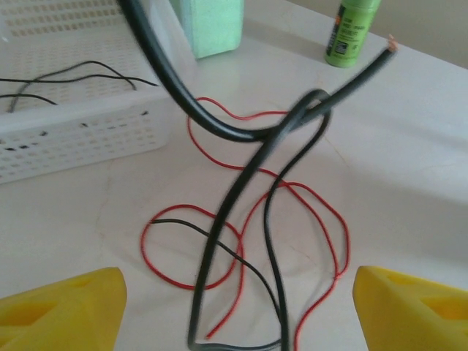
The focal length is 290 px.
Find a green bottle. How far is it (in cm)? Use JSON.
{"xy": [355, 17], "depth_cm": 38.8}
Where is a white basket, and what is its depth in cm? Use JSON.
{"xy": [31, 145], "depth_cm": 24.5}
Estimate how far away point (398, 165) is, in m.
0.330
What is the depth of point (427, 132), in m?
0.365
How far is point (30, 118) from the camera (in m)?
0.204
